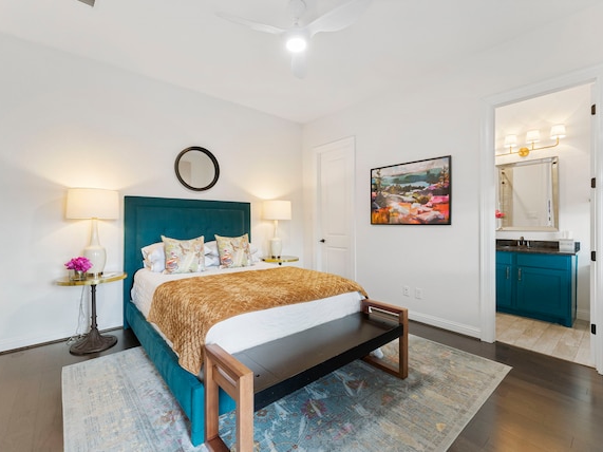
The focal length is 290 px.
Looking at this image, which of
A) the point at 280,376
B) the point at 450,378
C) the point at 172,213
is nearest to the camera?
the point at 280,376

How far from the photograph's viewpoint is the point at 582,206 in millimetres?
3544

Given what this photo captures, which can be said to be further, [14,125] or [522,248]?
[522,248]

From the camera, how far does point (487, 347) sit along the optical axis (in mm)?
2738

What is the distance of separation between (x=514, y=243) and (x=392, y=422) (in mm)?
3438

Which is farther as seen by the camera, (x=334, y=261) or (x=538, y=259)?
(x=334, y=261)

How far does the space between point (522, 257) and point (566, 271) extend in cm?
41

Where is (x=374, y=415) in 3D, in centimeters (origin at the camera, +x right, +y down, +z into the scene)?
(44, 116, 177)

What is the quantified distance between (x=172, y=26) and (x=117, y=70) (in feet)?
3.70

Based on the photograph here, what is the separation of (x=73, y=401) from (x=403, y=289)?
3.25 m

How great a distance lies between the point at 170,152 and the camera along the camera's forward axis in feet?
11.4

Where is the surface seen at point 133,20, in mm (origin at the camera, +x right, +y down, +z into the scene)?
(-1404, -1714, 2339)

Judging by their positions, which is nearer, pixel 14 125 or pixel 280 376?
pixel 280 376

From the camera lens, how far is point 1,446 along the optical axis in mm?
1437

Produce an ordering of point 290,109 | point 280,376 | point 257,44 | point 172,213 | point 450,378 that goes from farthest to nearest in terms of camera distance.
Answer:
point 290,109 > point 172,213 > point 257,44 > point 450,378 > point 280,376

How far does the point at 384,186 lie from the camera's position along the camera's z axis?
12.1 feet

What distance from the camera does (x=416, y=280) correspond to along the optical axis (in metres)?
3.42

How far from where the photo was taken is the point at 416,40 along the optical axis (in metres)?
2.67

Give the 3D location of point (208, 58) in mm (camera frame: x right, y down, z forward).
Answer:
(-955, -1712, 2899)

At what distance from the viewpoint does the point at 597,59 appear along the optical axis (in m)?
2.31

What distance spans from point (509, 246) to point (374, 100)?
104 inches

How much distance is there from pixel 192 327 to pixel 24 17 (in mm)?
2914

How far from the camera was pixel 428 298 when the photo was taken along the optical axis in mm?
3311
